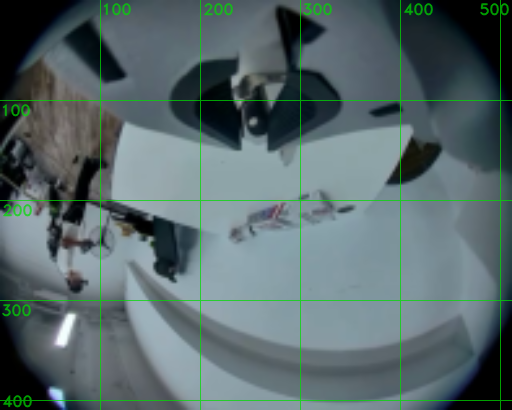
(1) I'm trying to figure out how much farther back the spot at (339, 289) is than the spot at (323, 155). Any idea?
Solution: 18.9 centimetres.
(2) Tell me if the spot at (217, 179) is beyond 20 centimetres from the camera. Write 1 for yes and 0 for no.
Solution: 1
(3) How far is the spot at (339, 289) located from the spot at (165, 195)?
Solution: 68.3 centimetres.
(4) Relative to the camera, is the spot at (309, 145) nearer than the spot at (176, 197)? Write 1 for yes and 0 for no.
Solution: 1
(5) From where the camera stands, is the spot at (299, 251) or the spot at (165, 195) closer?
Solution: The spot at (165, 195).
